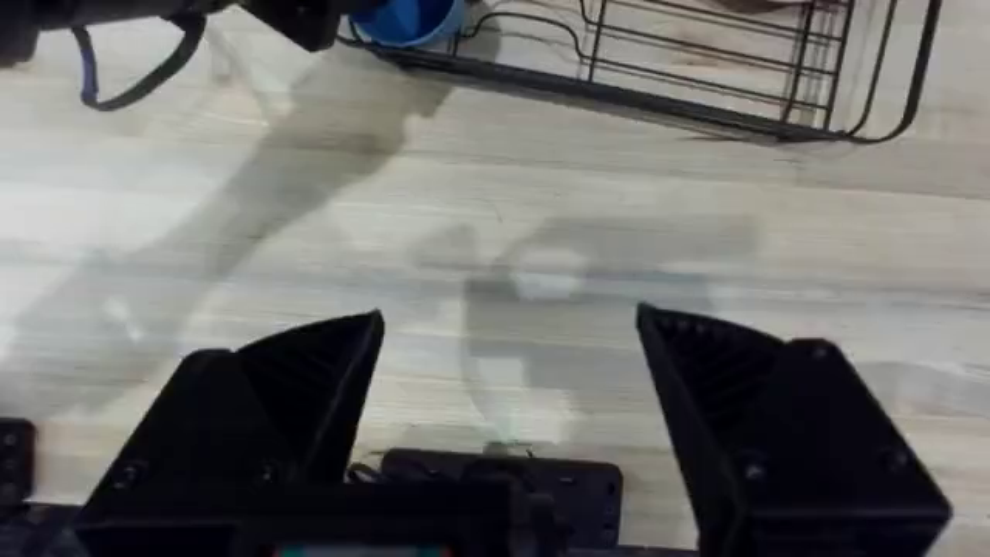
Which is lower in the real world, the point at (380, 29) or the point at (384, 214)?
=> The point at (384, 214)
